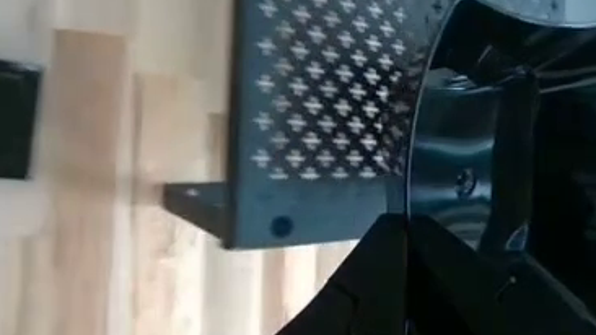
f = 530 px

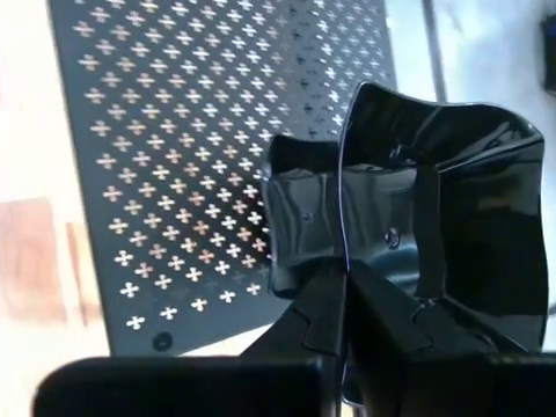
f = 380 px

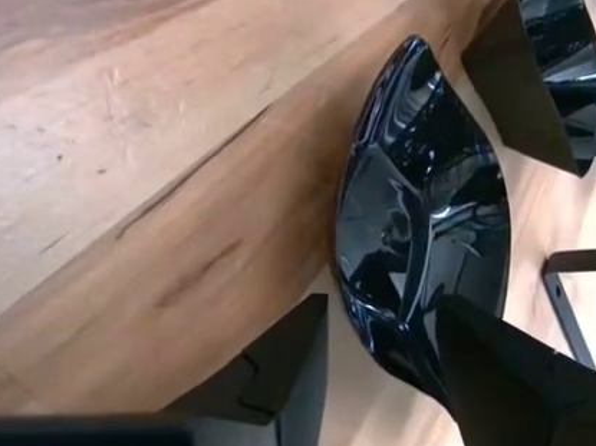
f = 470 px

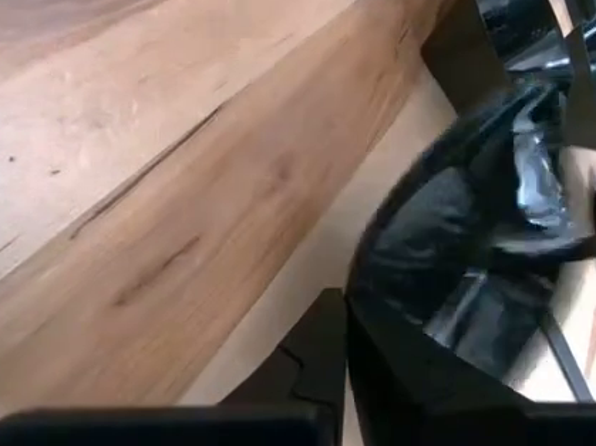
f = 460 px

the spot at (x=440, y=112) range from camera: 14.9 cm
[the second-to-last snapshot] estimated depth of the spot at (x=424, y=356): 10.9 cm
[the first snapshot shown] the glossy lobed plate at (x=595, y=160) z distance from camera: 13.5 cm
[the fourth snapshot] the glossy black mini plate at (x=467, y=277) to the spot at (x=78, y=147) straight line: 10.5 cm
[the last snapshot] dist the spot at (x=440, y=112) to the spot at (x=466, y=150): 2.7 cm
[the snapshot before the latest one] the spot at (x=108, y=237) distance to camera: 8.8 cm
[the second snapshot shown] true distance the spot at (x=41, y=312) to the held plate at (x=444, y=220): 28.5 cm
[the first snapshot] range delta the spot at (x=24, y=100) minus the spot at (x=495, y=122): 16.2 cm
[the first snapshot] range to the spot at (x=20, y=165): 30.0 cm
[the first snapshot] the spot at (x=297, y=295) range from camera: 39.5 cm
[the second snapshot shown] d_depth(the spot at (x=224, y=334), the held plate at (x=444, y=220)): 7.5 cm
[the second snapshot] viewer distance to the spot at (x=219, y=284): 21.1 cm
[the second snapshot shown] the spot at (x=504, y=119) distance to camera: 12.1 cm
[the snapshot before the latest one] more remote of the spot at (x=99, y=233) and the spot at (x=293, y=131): the spot at (x=293, y=131)
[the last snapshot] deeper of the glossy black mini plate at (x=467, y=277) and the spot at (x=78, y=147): the glossy black mini plate at (x=467, y=277)
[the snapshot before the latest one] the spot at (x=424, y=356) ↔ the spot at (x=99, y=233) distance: 7.5 cm
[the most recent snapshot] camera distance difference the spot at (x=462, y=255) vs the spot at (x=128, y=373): 5.9 cm
